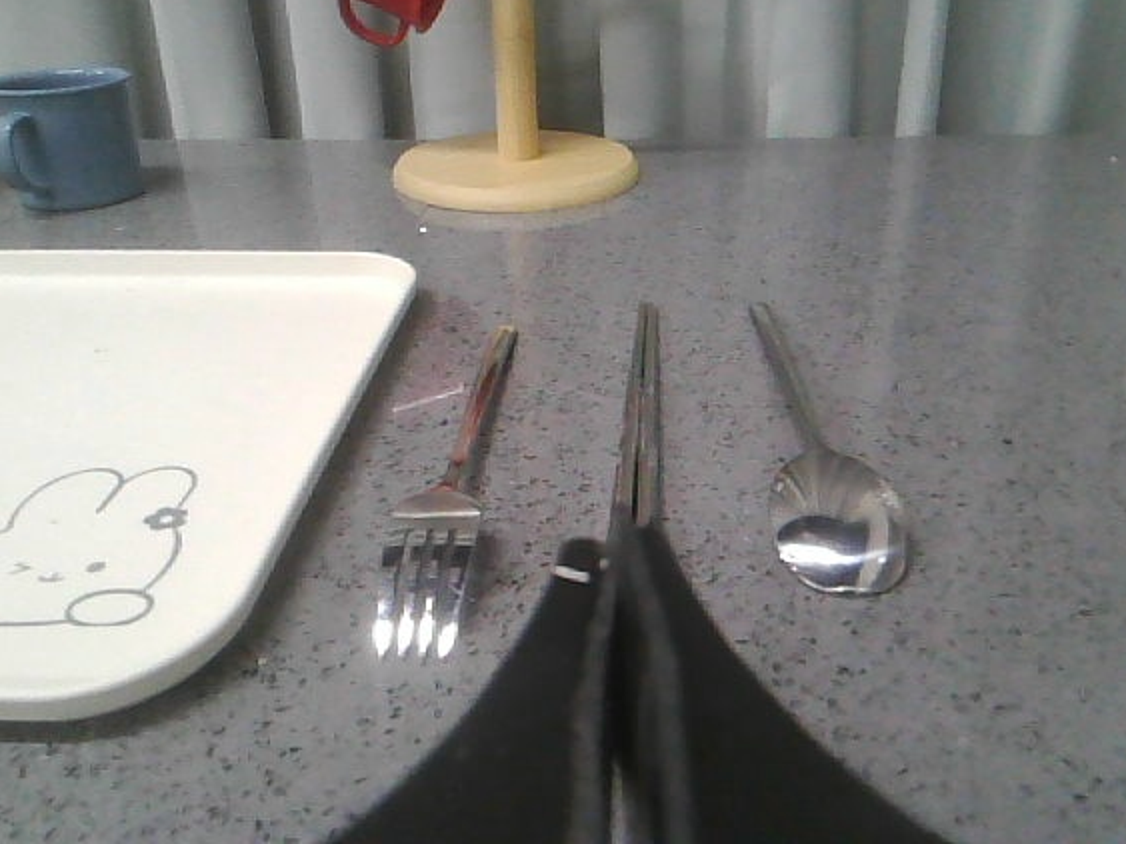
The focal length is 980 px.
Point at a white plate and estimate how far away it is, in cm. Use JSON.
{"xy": [163, 395], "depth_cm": 34.7}
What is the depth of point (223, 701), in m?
0.219
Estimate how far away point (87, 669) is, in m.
0.226
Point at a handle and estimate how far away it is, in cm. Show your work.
Position in the image: (3, 133)
Edges: (7, 115), (23, 189)
Apparent span = √((23 − 7)² + (189 − 115)²) = 76 px
Physical span ≈ 3.9 cm
Distance = focal length × physical span ÷ apparent span = 980 × 3.9 ÷ 76 = 50.3 cm
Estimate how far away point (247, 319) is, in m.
0.406
